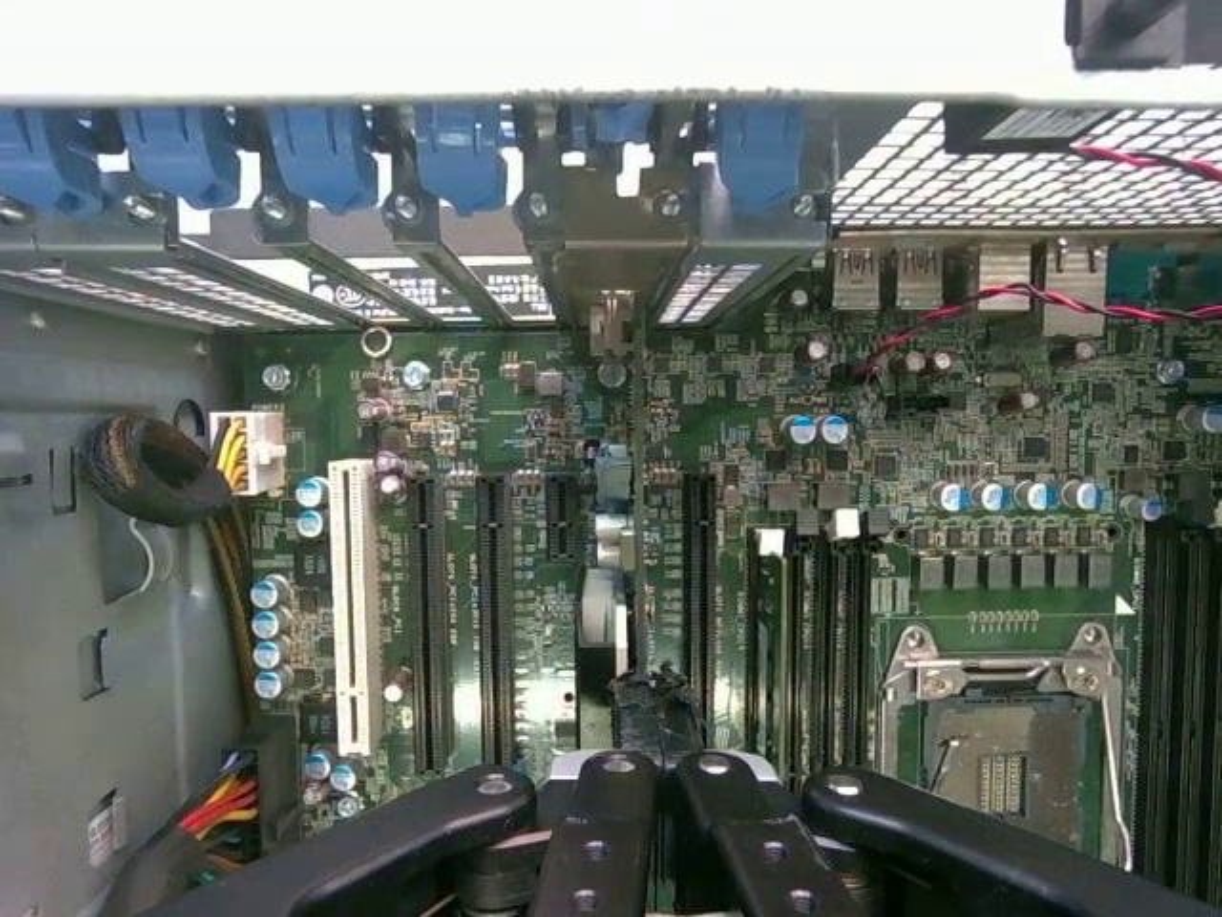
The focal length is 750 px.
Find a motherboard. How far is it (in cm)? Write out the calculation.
Location: (871, 553)
Opposite edges: (252, 539), (1143, 577)
Size in pixels = √((1143 − 252)² + (577 − 539)²) = 892 px
Physical size ≈ 27.4 cm
Distance = focal length × physical size ÷ size in pixels = 750 × 27.4 ÷ 892 = 23.0 cm
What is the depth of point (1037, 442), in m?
0.227
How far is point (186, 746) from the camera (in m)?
0.203
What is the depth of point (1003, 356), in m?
0.227
